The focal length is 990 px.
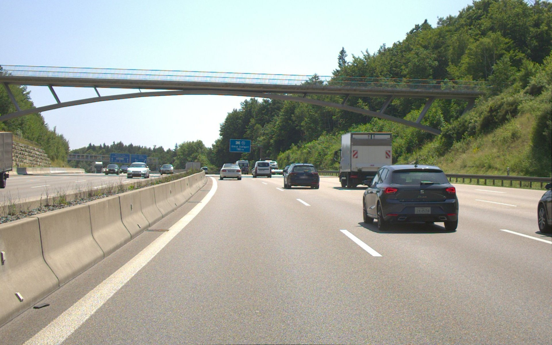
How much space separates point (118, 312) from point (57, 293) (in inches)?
58.0

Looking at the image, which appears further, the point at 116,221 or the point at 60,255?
the point at 116,221

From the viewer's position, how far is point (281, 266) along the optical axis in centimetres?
1417

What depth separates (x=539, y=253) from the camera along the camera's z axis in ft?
53.2

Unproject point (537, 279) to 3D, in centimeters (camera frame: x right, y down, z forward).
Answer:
(339, 141, 1267)

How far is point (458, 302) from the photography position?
1065 cm

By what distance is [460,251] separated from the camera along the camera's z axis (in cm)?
1642

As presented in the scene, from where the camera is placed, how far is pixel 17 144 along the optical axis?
53.9m

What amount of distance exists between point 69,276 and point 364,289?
352 cm

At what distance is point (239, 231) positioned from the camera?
68.2 feet

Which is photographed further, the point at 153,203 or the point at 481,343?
the point at 153,203

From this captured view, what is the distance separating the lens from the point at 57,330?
8.73 metres

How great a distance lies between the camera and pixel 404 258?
603 inches

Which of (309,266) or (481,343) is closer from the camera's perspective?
(481,343)

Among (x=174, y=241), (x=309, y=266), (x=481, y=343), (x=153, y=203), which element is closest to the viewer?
(x=481, y=343)

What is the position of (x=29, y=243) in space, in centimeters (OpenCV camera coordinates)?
(-262, 79, 1057)

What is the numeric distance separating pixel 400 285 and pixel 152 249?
5.75 meters

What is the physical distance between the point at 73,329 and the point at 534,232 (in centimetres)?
1427

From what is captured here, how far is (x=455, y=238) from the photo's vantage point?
19348 millimetres

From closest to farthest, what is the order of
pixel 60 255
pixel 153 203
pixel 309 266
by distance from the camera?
1. pixel 60 255
2. pixel 309 266
3. pixel 153 203

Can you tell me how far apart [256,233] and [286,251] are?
151 inches

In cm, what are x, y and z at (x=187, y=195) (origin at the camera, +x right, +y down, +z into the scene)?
(-295, 88, 3342)

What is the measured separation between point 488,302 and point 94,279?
4900 mm
